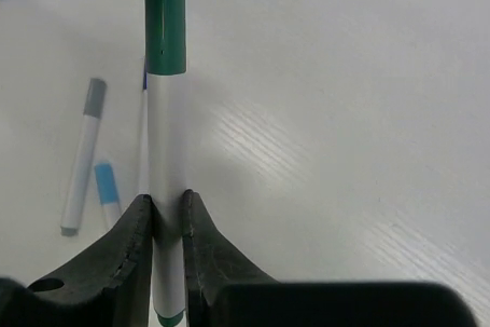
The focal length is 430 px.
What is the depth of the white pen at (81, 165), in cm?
32.7
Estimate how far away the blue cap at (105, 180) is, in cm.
31.5
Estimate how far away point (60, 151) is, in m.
0.333
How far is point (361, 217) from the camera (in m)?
0.278
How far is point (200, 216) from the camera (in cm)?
11.8
